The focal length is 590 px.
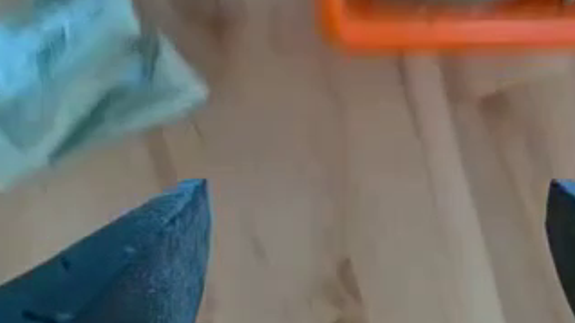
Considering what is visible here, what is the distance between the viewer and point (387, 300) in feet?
0.647

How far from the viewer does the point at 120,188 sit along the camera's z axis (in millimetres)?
187

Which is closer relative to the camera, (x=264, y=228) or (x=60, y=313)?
(x=60, y=313)

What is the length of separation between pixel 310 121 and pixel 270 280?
2.08 inches

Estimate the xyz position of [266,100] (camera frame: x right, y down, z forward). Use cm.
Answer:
(-0.6, -1.9, 18.3)

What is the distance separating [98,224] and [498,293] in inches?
5.19

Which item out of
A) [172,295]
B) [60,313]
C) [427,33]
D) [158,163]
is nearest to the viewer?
[60,313]

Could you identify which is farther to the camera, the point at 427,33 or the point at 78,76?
the point at 78,76

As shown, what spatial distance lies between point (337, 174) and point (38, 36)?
9.6 centimetres

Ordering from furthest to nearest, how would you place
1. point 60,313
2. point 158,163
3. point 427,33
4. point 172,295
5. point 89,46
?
point 158,163 → point 89,46 → point 427,33 → point 172,295 → point 60,313

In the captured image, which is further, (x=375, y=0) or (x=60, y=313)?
(x=375, y=0)

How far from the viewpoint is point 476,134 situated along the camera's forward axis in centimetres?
18.8

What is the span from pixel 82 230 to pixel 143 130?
36 millimetres

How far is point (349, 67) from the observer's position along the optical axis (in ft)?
0.598

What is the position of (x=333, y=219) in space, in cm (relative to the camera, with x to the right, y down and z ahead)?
(1.5, 1.8, 19.1)

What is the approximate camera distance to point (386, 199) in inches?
7.50

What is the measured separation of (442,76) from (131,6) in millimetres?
96

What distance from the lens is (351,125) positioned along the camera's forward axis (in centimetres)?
18.6

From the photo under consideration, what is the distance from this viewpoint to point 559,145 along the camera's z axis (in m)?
0.189

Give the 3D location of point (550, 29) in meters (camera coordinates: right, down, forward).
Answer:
(0.060, -0.030, 0.128)

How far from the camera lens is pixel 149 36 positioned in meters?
0.171

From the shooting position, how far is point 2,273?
191 mm

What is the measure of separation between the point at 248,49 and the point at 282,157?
0.036m
